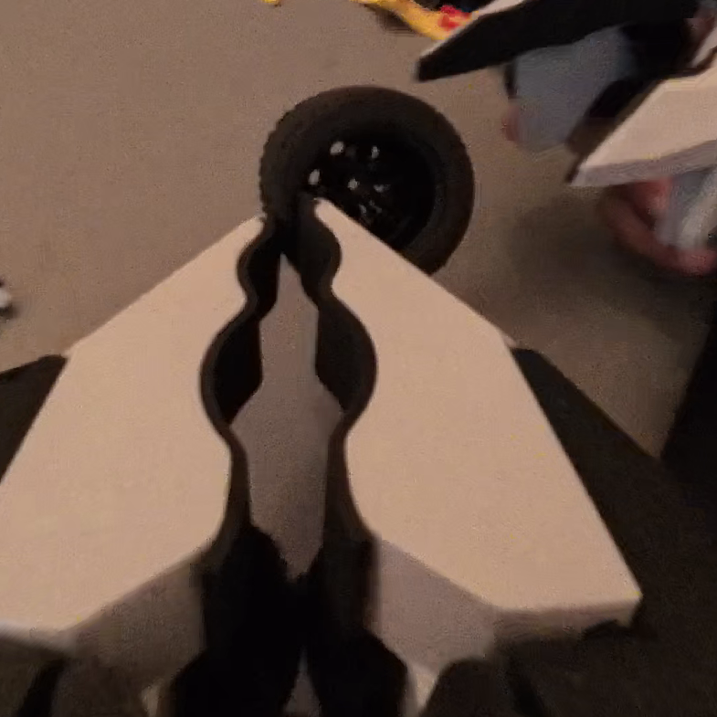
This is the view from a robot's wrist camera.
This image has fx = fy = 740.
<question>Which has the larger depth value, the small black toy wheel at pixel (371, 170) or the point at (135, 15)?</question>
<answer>point at (135, 15)</answer>
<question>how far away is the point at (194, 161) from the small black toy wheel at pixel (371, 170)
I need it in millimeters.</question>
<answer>114</answer>
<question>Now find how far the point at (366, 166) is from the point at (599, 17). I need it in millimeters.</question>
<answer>106</answer>
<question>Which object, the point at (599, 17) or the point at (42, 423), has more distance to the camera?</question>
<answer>point at (599, 17)</answer>
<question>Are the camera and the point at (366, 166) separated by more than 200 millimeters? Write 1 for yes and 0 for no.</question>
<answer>0</answer>
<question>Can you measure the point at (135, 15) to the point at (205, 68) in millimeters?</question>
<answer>38</answer>
